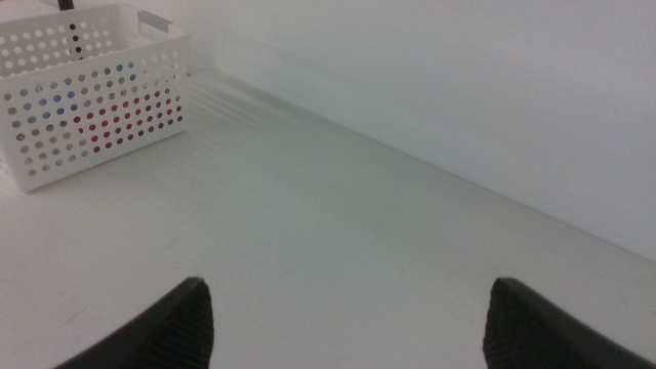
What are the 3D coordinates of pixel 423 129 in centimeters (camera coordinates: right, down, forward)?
(13.7, -7.7, 66.4)

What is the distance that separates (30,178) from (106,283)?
18.6 cm

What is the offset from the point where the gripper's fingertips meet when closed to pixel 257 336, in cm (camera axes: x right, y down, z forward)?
(-7.0, 10.6, 30.0)

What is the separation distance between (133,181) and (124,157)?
0.060m

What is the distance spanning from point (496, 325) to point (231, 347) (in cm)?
34.0

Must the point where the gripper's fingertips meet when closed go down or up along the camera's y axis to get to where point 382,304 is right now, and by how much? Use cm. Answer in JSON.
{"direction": "down", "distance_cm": 8.8}

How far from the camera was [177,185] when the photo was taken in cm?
58.1

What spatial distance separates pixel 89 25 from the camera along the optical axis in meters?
0.689

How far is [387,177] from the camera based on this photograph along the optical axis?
63.2cm

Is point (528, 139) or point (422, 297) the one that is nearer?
point (422, 297)

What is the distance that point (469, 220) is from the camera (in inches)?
22.58

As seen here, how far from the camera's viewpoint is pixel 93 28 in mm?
696

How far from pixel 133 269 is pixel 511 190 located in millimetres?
472

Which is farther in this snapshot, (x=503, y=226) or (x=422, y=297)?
(x=503, y=226)

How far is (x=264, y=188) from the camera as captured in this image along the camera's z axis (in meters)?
0.588

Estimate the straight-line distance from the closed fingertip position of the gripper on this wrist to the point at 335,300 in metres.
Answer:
0.347

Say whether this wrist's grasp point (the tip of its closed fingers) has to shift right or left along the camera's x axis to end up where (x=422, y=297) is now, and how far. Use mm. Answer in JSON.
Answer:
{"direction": "right", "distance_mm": 89}

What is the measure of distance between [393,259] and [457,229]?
0.333 feet

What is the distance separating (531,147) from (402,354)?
317 mm

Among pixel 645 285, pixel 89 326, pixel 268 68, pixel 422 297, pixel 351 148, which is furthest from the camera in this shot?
pixel 268 68

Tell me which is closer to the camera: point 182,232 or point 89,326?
point 89,326

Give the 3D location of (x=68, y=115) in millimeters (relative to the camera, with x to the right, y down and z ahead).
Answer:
(-301, -79, 539)

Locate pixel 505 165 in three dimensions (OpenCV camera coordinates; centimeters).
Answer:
(23.3, -2.4, 61.1)

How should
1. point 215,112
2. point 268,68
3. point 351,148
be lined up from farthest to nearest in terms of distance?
point 268,68 → point 215,112 → point 351,148

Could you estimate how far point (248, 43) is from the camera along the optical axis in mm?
816

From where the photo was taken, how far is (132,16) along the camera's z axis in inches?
27.57

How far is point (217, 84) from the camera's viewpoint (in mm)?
826
